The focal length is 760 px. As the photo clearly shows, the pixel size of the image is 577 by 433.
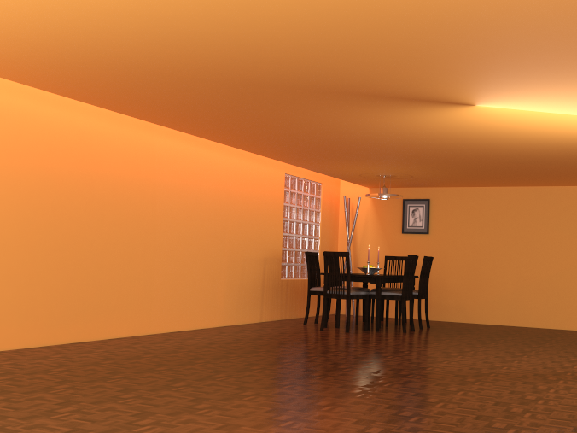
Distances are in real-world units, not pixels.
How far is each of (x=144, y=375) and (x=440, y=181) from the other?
5617 mm

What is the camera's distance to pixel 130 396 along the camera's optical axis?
363 cm

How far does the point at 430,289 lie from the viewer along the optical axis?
9.71 metres

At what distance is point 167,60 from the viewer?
4023 millimetres

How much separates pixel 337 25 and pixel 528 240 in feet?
21.6

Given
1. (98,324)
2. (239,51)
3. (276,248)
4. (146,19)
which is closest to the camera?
(146,19)

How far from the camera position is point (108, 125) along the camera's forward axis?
6.10 m

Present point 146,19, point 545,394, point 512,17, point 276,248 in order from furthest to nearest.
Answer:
point 276,248, point 545,394, point 146,19, point 512,17

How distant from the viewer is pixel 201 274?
7.31 metres

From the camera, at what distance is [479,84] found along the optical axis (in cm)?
428

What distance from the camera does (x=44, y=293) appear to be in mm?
5487

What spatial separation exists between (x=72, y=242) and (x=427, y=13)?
358cm

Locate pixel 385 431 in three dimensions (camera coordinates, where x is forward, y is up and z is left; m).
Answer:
(3.06, -0.87, -0.39)

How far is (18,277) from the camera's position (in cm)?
527

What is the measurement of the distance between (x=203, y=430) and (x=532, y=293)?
700 centimetres

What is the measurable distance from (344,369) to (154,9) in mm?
2641

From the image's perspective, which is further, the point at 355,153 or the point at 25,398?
the point at 355,153

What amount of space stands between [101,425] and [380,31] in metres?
2.05

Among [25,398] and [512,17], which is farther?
[25,398]

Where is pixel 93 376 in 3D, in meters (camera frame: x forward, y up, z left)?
(4.21, -0.89, 1.08)

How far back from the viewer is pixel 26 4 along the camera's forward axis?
322 centimetres

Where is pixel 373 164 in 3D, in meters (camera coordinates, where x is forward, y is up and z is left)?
(7.80, 0.54, -0.88)
